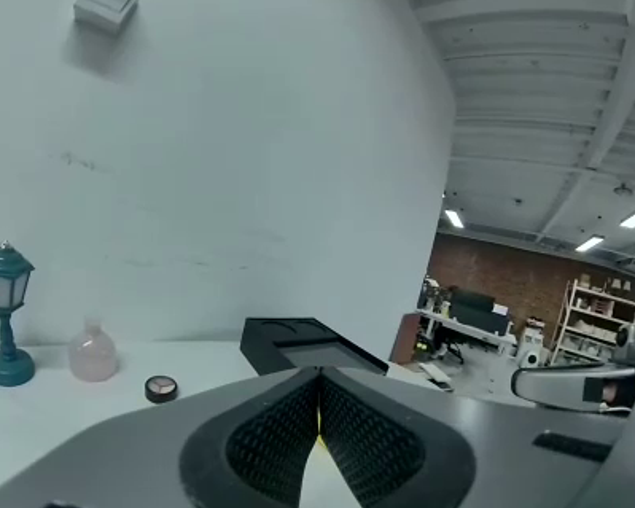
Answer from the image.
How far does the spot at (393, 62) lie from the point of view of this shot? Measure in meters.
0.9m
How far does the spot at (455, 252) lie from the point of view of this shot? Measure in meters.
4.8m
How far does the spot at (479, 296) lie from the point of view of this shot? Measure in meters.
3.1m
